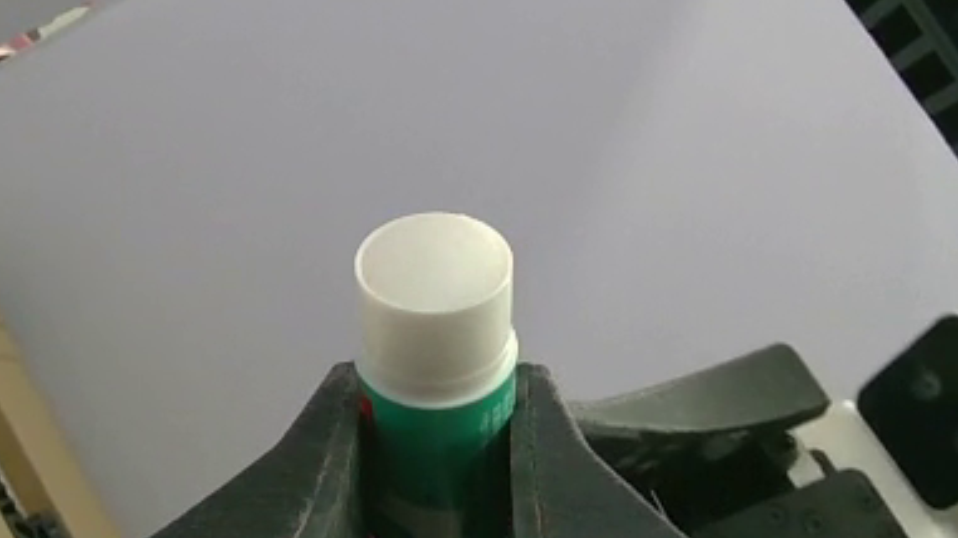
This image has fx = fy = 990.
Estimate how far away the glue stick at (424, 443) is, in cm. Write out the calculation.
Real span ≈ 1.5 cm
Edges: (367, 445), (506, 441)
Span in the image = √((506 - 367)² + (445 - 441)²) = 139 px
Distance from the camera = focal length × real span / span in the image = 990 × 1.5 / 139 = 10.7 cm
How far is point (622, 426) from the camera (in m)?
0.214
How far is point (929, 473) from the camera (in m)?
0.267
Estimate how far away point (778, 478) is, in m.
0.264
